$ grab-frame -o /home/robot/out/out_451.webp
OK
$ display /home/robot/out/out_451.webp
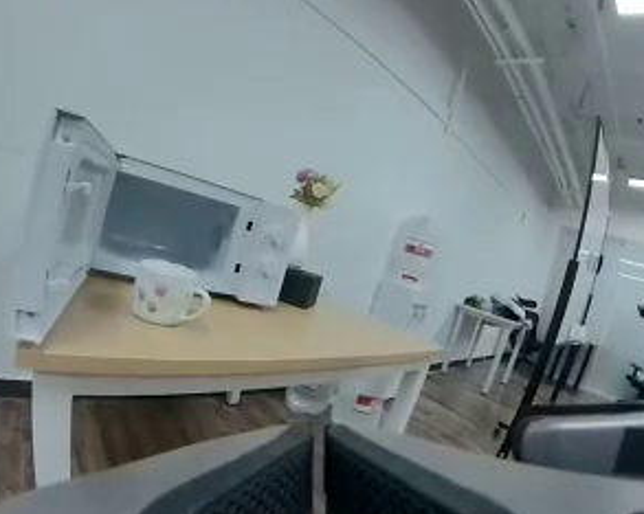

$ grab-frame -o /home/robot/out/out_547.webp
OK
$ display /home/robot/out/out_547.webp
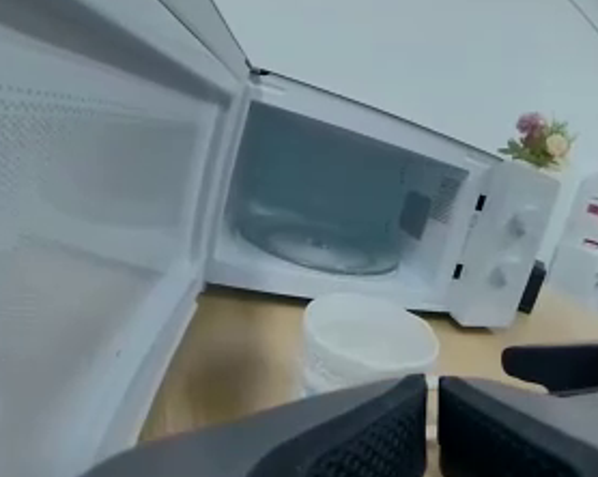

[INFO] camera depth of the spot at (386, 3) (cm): 96
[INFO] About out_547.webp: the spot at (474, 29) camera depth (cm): 104
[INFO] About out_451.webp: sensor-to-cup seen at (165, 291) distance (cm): 49
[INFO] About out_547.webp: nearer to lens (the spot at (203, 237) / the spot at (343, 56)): spot at (203, 237)
